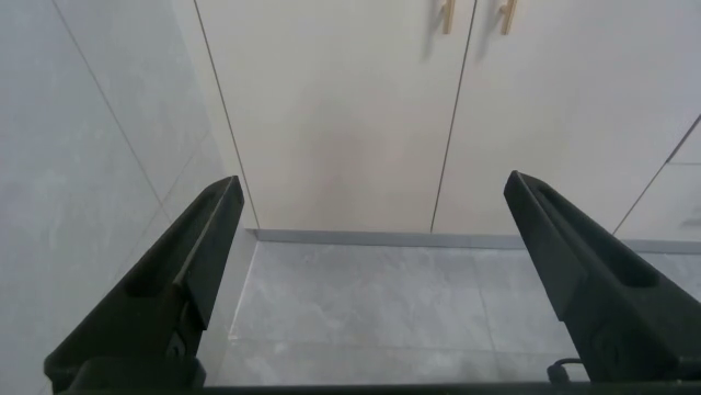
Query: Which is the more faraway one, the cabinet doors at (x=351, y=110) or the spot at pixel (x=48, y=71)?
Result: The cabinet doors at (x=351, y=110) is further away.
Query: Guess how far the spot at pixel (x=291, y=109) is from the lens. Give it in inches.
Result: Around 22.9 inches.
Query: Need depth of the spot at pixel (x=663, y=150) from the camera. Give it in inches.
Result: 24.0 inches or so.
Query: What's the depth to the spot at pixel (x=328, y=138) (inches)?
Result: It's 24.2 inches away.
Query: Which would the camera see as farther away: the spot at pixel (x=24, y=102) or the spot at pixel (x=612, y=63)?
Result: It would be the spot at pixel (x=612, y=63).
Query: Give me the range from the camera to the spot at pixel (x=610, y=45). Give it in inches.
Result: 19.4 inches from the camera.
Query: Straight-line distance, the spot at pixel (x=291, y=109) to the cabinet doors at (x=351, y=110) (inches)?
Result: They're about 3.8 inches apart.
